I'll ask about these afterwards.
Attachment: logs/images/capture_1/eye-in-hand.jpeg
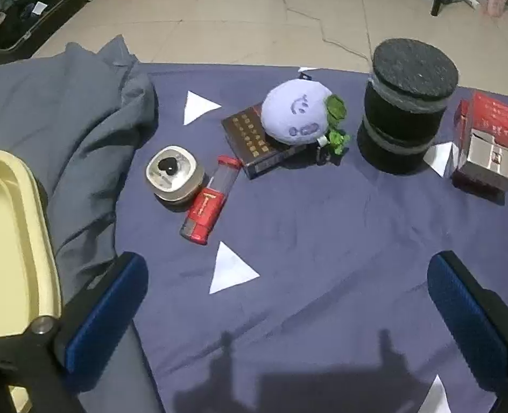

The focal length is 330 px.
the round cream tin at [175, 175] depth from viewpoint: 25.4 cm
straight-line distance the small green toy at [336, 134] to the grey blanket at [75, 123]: 23.4 cm
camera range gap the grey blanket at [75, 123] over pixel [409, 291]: 4.0 cm
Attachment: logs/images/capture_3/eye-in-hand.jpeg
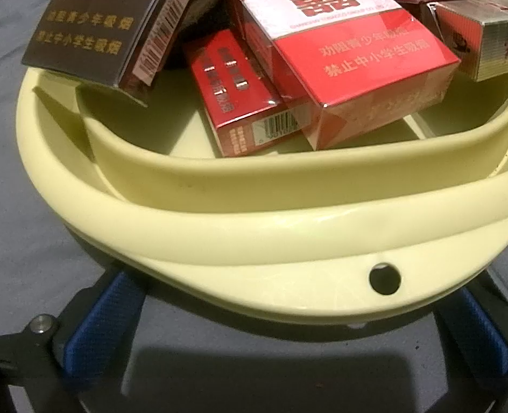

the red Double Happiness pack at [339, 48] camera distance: 9.9 cm
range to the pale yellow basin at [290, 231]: 7.6 cm
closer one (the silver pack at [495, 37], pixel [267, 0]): the silver pack at [495, 37]
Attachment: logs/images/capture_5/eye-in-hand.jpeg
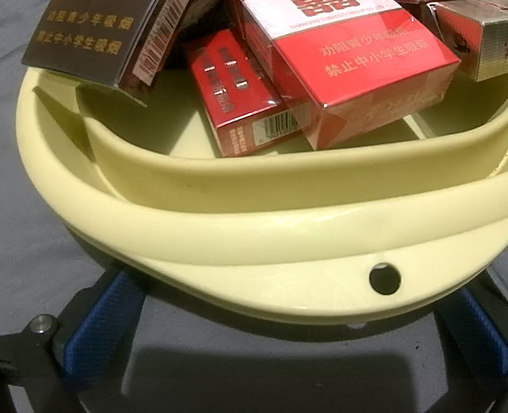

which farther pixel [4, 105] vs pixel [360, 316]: pixel [4, 105]
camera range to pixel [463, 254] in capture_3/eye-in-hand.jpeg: 7.5 cm
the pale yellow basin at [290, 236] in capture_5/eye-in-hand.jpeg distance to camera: 8.1 cm
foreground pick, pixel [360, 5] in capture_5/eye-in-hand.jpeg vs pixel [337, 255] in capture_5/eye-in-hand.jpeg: pixel [337, 255] in capture_5/eye-in-hand.jpeg
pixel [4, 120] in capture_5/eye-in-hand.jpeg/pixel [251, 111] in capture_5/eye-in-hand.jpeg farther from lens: pixel [4, 120] in capture_5/eye-in-hand.jpeg
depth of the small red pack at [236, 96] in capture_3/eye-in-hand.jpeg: 12.4 cm
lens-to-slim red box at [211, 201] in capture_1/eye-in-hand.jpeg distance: 26.4 cm
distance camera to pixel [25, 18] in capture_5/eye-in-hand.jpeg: 25.7 cm
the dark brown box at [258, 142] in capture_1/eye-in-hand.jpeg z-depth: 26.9 cm
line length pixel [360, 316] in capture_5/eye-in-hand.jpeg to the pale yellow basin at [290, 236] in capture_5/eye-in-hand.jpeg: 2.6 cm
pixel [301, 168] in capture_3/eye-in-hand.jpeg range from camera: 9.2 cm
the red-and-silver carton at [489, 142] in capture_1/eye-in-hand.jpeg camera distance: 22.7 cm
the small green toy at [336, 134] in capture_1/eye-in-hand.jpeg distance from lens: 25.7 cm
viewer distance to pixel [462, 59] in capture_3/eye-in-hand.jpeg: 9.9 cm
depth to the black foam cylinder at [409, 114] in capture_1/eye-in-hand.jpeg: 20.6 cm
